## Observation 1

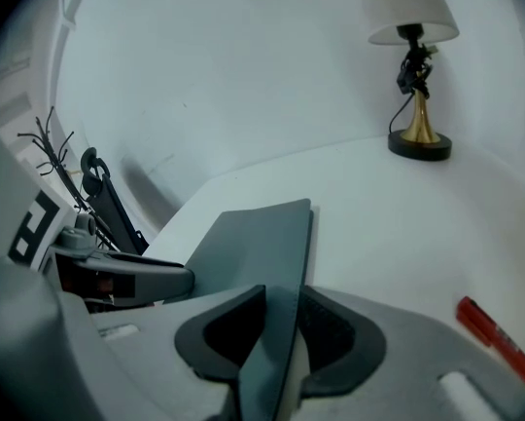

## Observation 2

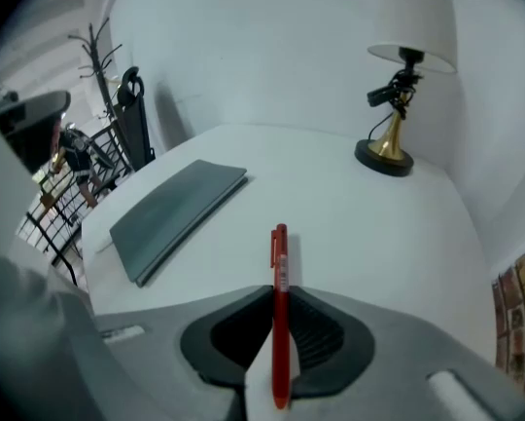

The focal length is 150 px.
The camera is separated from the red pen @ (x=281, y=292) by 4.1 inches.
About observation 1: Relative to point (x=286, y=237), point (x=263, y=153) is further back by 10.6 inches.
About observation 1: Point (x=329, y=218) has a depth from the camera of 6.3 inches.
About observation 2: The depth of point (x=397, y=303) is 3.5 inches.
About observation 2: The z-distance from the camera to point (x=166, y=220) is 7.7 inches.
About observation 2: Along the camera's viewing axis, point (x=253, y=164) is 11.3 inches out.
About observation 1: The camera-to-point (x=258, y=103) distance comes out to 13.0 inches.
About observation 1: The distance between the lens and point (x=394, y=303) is 2.7 inches.
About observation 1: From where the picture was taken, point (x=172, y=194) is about 27.0 inches away.
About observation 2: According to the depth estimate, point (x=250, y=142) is 14.9 inches from the camera.
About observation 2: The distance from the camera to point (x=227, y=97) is 19.5 inches.
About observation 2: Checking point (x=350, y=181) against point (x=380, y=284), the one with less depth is point (x=380, y=284).
